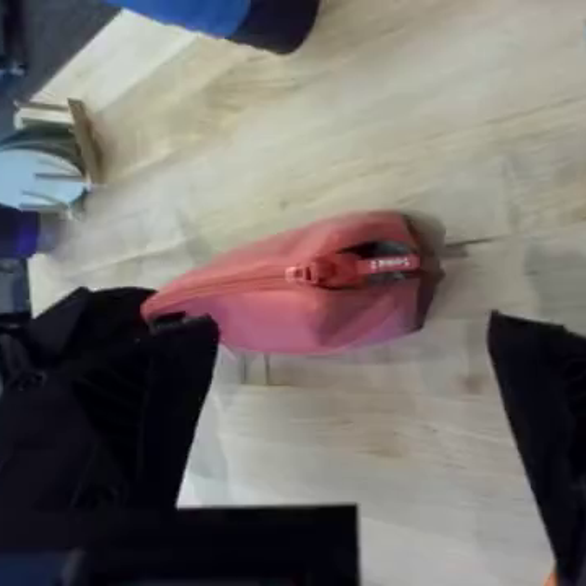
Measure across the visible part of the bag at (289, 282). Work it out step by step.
True size ~ 8.0 cm
Edges: (279, 234), (305, 354)
Size in pixels = sqrt((305 - 279)**2 + (354 - 234)**2) = 123 px
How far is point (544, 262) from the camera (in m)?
0.319
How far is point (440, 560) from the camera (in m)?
0.382
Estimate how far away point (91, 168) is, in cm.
70.5
